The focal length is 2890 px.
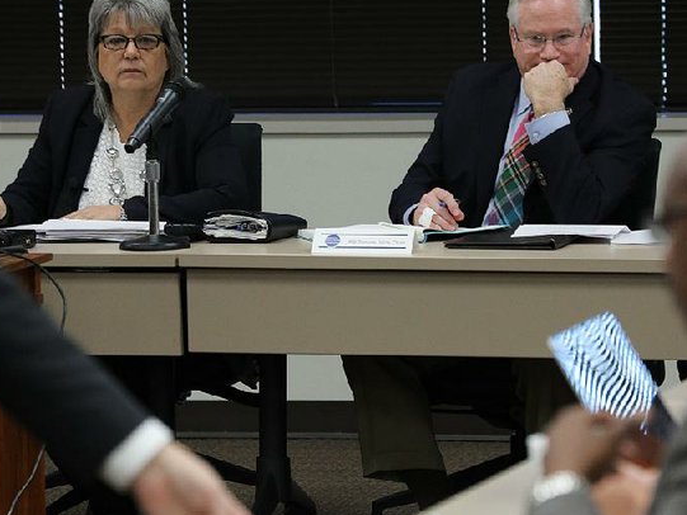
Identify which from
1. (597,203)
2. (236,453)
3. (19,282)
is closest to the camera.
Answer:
(19,282)

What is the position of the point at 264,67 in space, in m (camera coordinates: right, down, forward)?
(-0.28, -0.68, 10.30)

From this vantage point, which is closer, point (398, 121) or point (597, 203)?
point (597, 203)

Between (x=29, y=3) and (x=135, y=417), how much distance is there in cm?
778

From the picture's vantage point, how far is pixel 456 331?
6.73 m

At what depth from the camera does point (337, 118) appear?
33.5ft

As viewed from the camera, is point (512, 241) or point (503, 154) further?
point (503, 154)

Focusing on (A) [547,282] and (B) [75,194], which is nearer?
(A) [547,282]

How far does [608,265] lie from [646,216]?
138cm

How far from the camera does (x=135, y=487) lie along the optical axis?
9.03 ft

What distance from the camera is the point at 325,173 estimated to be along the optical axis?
1021cm

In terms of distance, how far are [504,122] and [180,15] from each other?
244cm

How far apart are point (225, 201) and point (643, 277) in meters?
1.93

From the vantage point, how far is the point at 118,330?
275 inches

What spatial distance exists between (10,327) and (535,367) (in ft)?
13.9

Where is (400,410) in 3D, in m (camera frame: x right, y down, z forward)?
(0.14, 0.38, 7.13)

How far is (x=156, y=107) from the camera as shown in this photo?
733 centimetres

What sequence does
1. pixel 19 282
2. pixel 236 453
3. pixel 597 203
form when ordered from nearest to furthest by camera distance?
pixel 19 282, pixel 597 203, pixel 236 453

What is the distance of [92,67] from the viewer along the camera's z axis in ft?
28.2

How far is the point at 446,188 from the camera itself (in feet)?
27.5

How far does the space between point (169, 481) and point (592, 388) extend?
945 millimetres

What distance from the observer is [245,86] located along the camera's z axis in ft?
33.9

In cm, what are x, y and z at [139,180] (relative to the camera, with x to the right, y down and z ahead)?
(-60, -23, 852)
